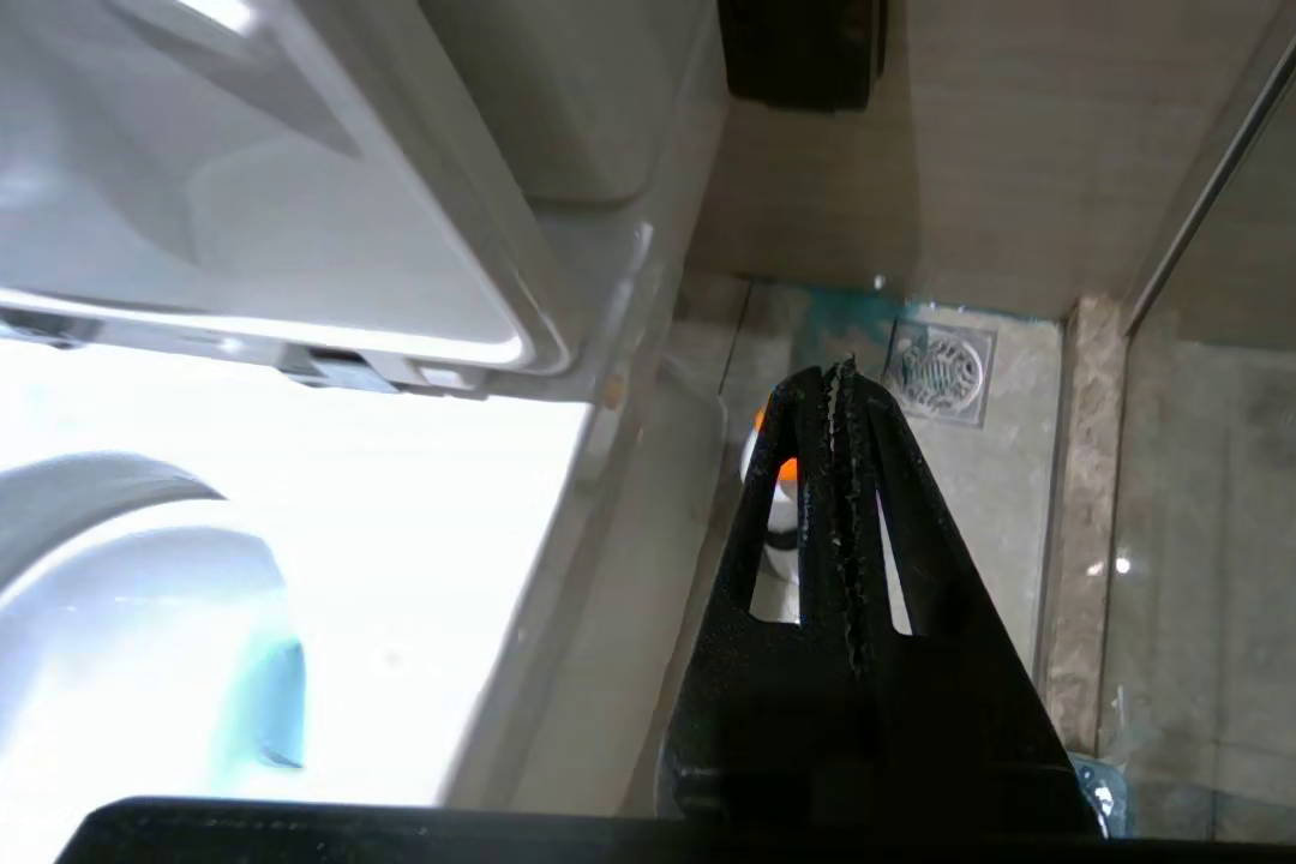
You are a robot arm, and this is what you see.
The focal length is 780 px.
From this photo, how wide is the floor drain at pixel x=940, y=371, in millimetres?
about 96 mm
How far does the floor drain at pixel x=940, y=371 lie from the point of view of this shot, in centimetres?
about 75.7 cm
